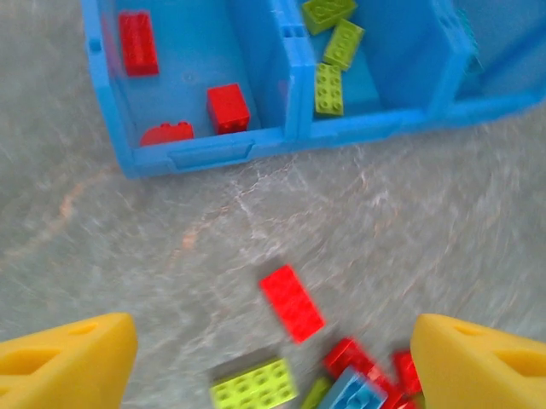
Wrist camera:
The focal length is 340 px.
(1) Report fingertip-to-yellow-green lego at (266, 387) range. Measure in centimetres. Just the number.
Solution: 21.4
